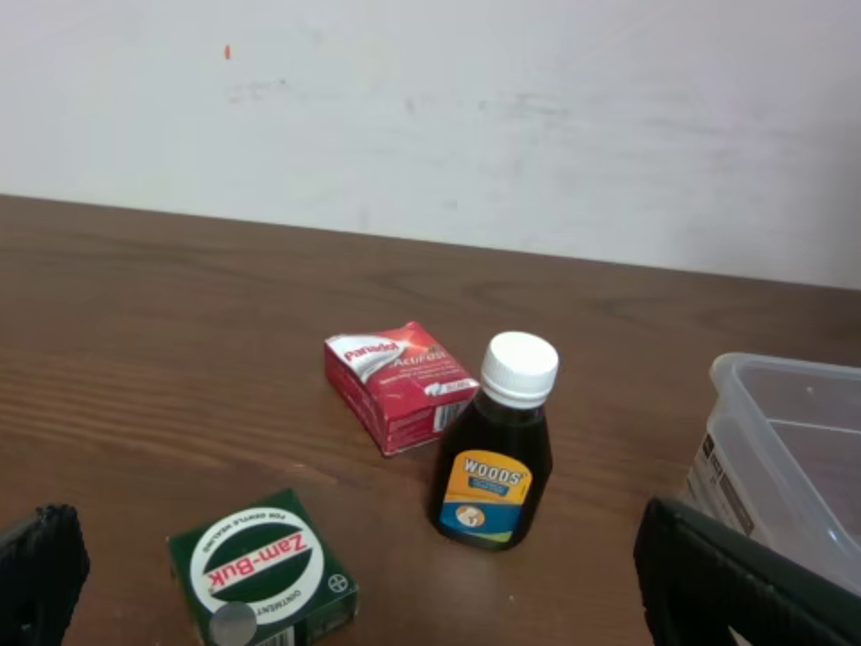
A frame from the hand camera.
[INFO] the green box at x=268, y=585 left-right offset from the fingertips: Left 3 cm.
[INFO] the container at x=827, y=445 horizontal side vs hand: Right.
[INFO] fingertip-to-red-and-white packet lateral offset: Right 3 cm.
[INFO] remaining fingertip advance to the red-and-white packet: 23 cm.
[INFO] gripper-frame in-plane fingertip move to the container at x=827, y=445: Right 24 cm, down 11 cm.
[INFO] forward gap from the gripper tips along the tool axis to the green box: 10 cm.
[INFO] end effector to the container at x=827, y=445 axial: 16 cm.
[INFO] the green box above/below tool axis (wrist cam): Down 13 cm.
